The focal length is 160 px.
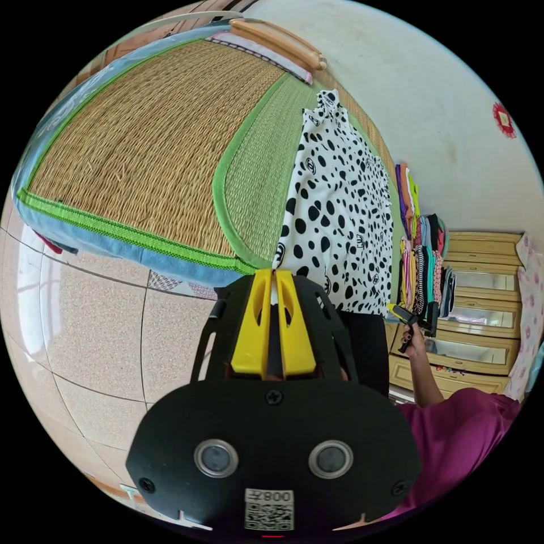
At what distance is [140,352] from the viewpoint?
0.74 metres

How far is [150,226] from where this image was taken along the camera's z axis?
0.603 feet

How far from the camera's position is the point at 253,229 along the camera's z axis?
0.911 ft

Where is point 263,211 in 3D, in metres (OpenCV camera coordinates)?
(-0.020, -0.123, 0.291)

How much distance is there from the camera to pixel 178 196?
0.20 meters

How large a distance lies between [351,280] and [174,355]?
113.5cm

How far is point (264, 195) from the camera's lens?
11.49 inches

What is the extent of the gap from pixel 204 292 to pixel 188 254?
84.9 cm

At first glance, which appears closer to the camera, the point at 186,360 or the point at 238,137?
the point at 238,137

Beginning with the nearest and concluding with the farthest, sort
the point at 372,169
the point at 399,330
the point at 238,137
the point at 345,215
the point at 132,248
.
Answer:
the point at 132,248, the point at 238,137, the point at 345,215, the point at 372,169, the point at 399,330

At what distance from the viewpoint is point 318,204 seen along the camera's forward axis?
0.38 metres

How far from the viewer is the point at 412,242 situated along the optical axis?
133.4cm

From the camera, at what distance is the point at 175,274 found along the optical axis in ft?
0.83

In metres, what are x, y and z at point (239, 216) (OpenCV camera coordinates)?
(-0.059, -0.102, 0.260)

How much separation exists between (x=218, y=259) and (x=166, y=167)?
0.592ft

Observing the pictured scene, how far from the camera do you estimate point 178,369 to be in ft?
2.91

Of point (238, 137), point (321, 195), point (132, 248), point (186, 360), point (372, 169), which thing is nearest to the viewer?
point (132, 248)

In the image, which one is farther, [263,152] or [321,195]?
[321,195]

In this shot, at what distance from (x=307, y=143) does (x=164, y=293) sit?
1030 mm

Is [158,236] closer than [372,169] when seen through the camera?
Yes

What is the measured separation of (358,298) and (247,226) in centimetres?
47.2

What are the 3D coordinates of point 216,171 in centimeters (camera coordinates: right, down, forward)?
(-10.1, -18.1, 23.3)

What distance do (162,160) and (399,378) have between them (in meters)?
3.30
